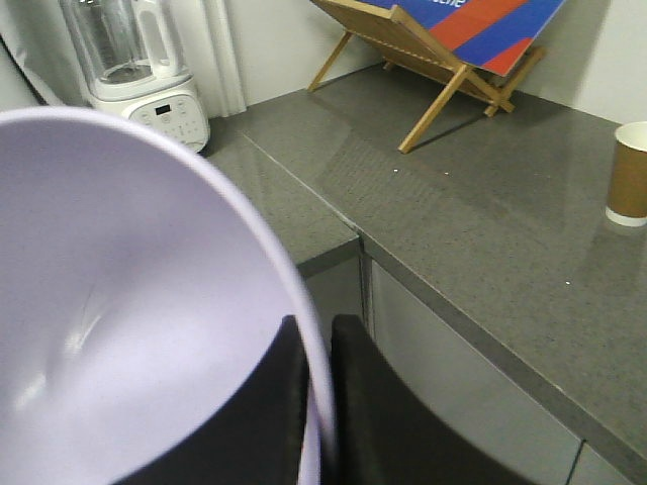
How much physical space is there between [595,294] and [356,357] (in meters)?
0.639

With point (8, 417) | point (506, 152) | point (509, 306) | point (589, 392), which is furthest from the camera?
point (506, 152)

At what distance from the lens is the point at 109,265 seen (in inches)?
6.69

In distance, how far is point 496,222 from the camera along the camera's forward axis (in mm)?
774

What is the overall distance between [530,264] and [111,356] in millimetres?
631

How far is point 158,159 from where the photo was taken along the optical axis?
136 mm

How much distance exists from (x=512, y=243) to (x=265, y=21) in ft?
2.666

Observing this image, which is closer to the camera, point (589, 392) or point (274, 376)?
point (274, 376)

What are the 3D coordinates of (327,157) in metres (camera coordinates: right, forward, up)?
(0.009, 1.013, 0.142)

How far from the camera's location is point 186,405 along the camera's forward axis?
16.4cm

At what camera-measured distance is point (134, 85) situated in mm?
956

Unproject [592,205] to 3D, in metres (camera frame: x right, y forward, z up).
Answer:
(0.422, 0.782, 0.033)

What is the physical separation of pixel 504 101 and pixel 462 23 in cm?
18.7

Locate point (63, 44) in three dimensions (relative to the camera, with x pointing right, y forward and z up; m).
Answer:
(-0.543, 1.050, 0.381)

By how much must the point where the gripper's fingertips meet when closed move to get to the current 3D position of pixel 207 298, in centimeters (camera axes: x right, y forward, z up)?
(-3.8, 4.6, 0.6)

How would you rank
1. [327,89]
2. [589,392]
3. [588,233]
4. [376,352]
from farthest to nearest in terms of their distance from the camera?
[327,89], [588,233], [589,392], [376,352]

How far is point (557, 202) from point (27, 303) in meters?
0.791

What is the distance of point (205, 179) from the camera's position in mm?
127

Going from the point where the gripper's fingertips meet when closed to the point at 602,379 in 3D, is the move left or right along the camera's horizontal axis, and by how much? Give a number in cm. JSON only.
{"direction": "right", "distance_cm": 29.8}

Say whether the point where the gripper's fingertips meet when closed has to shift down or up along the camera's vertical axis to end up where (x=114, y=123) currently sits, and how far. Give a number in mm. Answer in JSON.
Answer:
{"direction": "up", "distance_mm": 56}

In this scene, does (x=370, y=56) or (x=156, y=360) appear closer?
(x=156, y=360)

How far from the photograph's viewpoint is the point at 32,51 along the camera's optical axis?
1.008 m

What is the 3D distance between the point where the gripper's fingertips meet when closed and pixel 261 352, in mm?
44

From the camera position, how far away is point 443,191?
860mm

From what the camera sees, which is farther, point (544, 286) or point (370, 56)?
point (370, 56)

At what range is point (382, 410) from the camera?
76mm

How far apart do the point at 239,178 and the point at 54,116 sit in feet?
2.830
